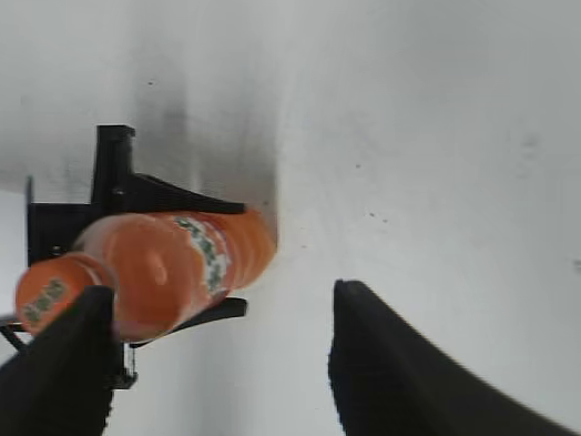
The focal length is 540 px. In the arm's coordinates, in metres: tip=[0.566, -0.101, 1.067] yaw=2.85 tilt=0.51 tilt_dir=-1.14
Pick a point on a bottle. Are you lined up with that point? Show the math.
Bottle: pixel (172, 266)
Going straight down, the gripper lands at: (352, 227)
Gap right in the image: about -0.059 m
Gap up in the image: about -0.004 m
Image right, in the arm's axes = (cos(yaw), sin(yaw)) = (cos(2.85), sin(2.85)) = (-0.958, 0.287)
Image up, in the arm's axes = (-sin(yaw), cos(yaw)) = (-0.287, -0.958)
Move = gap right * image right + gap up * image up = -0.059 * (-0.958, 0.287) + (-0.004) * (-0.287, -0.958) = (0.058, -0.013) m
New position = tip + move = (0.566, -0.101) + (0.058, -0.013) = (0.624, -0.114) m
Distance to move = sqrt(0.058^2 + (-0.013)^2) = 0.059 m
Lined up (within 0.02 m)? 0.059 >= 0.02, so no
